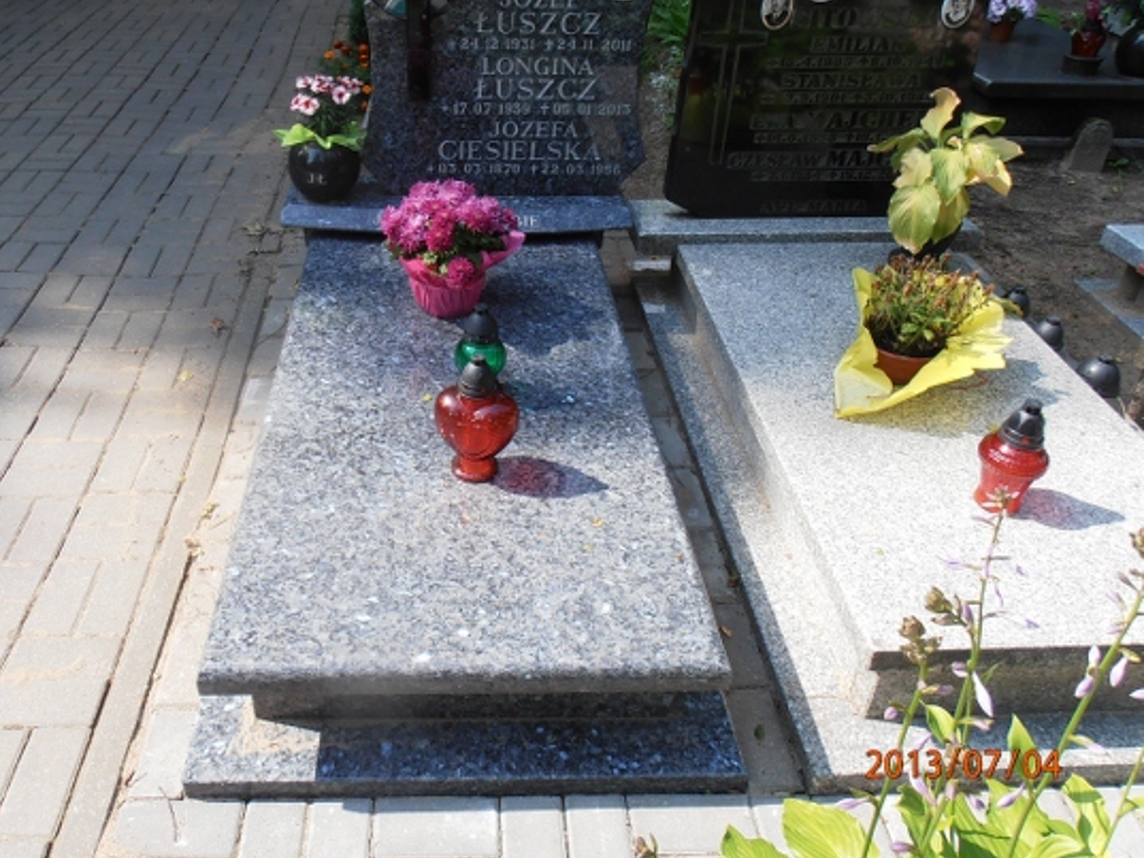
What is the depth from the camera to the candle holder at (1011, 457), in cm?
173.8
